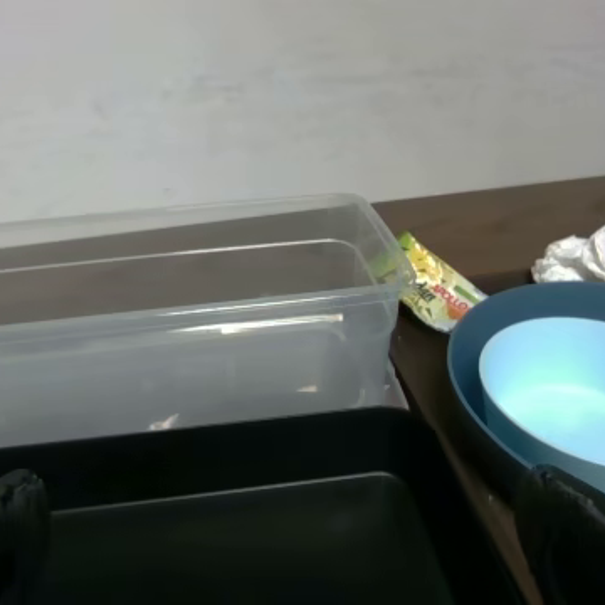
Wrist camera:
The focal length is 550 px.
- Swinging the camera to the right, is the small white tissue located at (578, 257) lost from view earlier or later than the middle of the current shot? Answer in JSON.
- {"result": "later"}
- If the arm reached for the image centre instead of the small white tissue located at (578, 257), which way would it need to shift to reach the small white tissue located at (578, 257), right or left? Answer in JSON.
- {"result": "right"}
